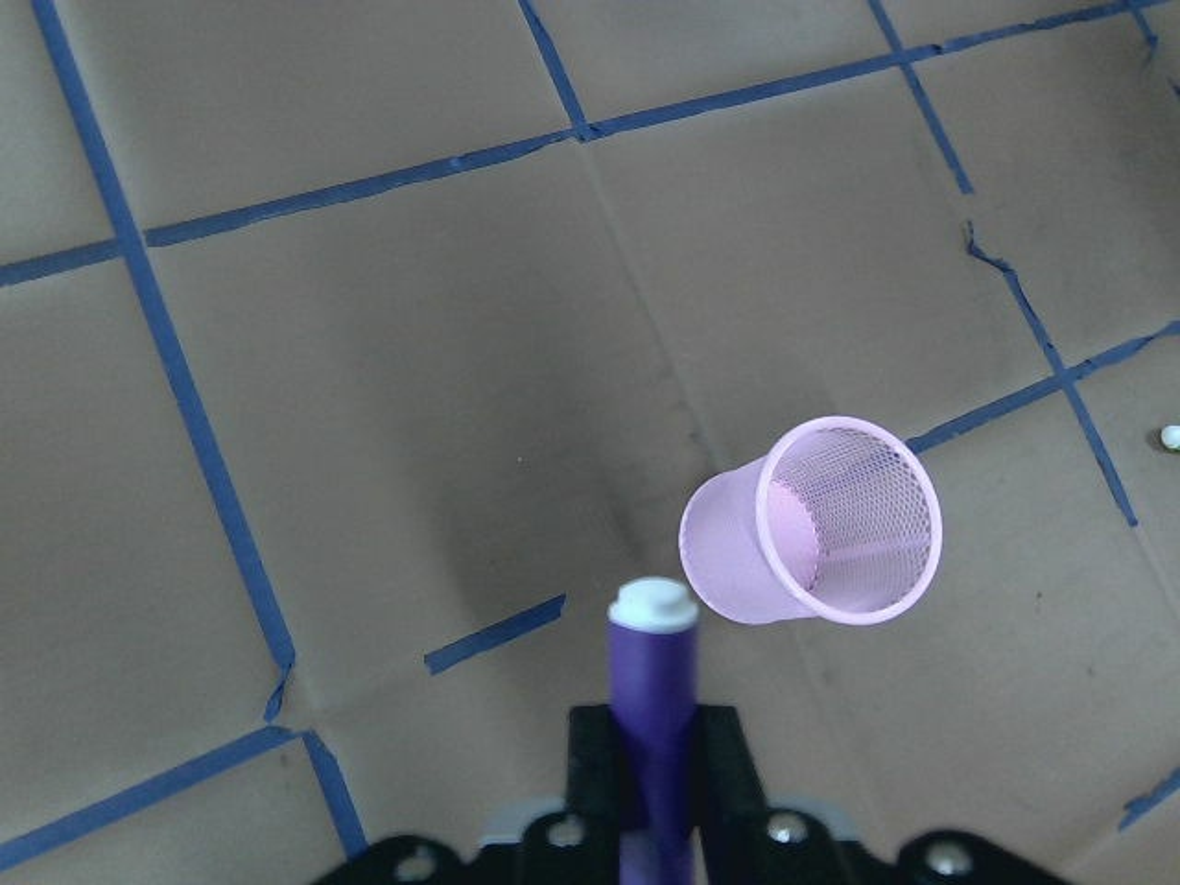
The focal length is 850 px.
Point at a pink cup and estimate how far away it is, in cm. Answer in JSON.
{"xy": [825, 530], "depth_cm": 46.0}
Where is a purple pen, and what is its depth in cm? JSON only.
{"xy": [653, 613], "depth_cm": 14.4}
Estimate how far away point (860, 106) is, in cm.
55.6
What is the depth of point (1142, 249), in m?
0.597
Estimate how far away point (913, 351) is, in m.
0.520
